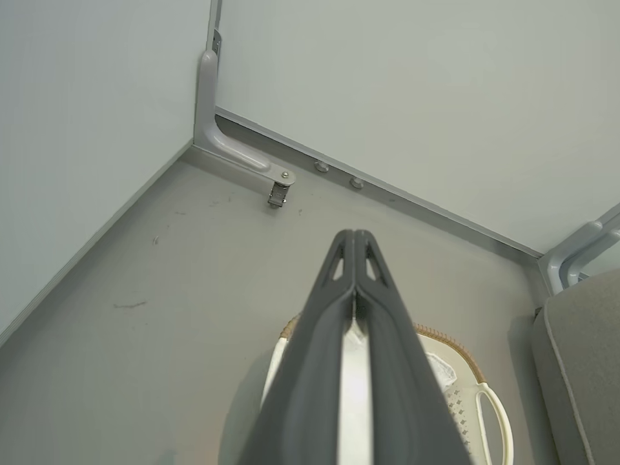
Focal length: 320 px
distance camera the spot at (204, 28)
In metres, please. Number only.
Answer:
0.472
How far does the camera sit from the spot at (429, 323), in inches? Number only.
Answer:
24.9
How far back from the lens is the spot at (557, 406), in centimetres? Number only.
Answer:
51.2
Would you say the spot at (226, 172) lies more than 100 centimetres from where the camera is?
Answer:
No
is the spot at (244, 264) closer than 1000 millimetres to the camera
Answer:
Yes
